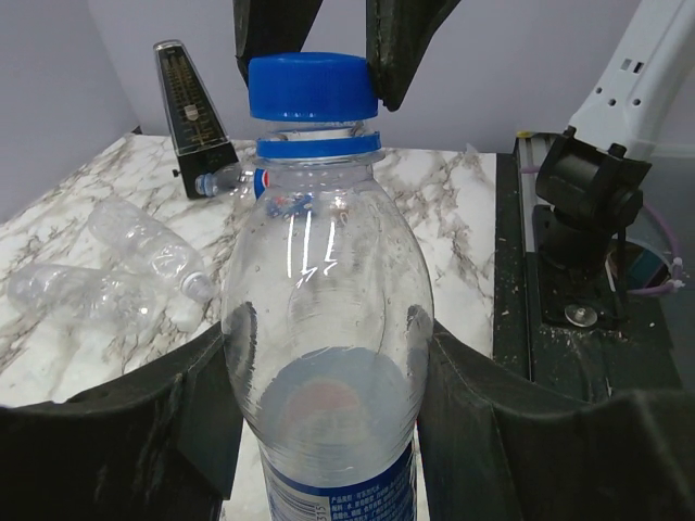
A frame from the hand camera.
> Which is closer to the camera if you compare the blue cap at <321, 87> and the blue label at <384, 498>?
the blue cap
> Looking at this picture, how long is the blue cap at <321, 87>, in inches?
1.0 in
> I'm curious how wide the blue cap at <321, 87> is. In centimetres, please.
1.5 cm
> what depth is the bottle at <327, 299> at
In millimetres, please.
92 mm
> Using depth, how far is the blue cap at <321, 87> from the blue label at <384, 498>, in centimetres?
10.3 cm
